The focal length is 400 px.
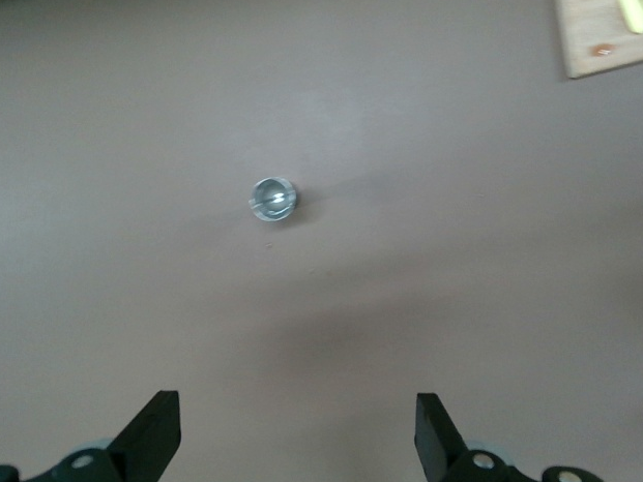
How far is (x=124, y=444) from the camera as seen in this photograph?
120 mm

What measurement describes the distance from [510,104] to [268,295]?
0.422 metres

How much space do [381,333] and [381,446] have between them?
185mm

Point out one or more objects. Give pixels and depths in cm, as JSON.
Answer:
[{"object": "metal jigger", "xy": [272, 198], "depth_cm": 53.5}]

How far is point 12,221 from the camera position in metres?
0.580

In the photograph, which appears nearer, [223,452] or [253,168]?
[253,168]

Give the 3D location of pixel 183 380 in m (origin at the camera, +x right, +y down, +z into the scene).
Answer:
(-0.210, 0.213, 0.609)

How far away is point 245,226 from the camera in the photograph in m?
0.568

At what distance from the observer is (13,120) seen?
55.7cm

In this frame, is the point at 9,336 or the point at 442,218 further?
the point at 9,336

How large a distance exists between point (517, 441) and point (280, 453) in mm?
366

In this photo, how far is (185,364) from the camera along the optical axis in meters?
0.605

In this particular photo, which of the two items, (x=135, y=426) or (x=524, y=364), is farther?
(x=524, y=364)

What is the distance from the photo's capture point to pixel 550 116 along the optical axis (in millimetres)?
529

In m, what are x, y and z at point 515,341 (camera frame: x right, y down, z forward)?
(0.283, 0.148, 0.579)

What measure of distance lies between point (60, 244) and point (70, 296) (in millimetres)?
79

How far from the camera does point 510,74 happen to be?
0.523 meters

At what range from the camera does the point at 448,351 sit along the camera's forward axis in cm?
58.5
